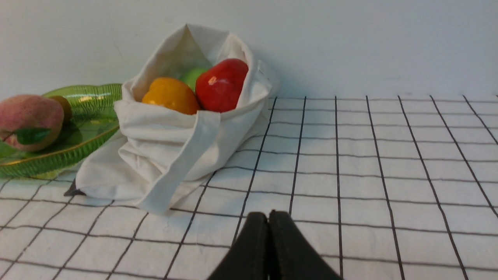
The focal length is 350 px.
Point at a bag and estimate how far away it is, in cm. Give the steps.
Pixel: (170, 147)
Endpoints: (106, 198), (248, 48)
Apparent span = √((248 − 106)² + (198 − 48)²) = 207 px
Real span ≈ 24.9 cm
Depth = focal length × real span / apparent span = 350 × 24.9 / 207 = 42.1 cm
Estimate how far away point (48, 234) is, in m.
0.35
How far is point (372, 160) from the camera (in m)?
0.43
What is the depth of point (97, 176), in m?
0.39
